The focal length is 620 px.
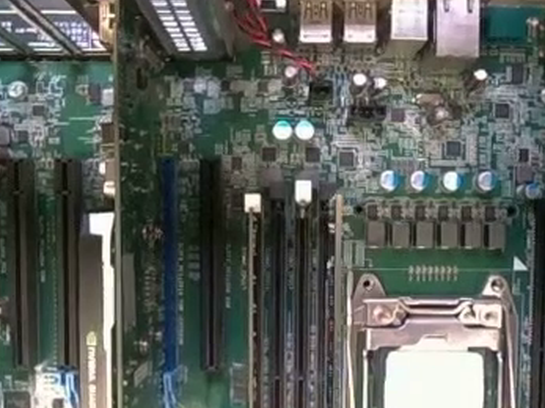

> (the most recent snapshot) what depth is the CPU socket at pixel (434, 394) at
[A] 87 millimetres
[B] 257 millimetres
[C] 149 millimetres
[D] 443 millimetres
B
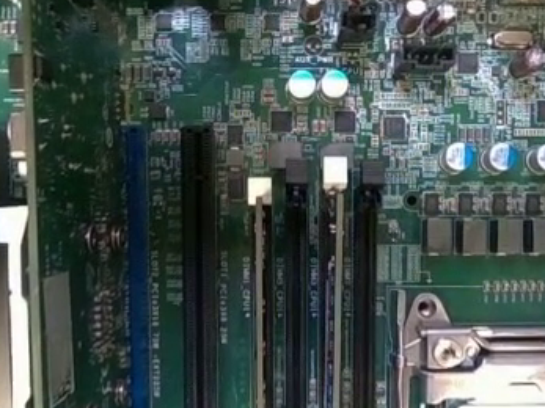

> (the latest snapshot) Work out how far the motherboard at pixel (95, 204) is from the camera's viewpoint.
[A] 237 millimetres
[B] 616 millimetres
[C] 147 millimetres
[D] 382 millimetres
C
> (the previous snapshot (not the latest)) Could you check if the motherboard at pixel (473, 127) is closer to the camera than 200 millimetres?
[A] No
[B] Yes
A
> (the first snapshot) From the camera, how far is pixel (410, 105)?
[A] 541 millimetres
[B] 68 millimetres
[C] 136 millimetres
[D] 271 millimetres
D
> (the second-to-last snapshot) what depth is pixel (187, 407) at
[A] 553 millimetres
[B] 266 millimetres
B
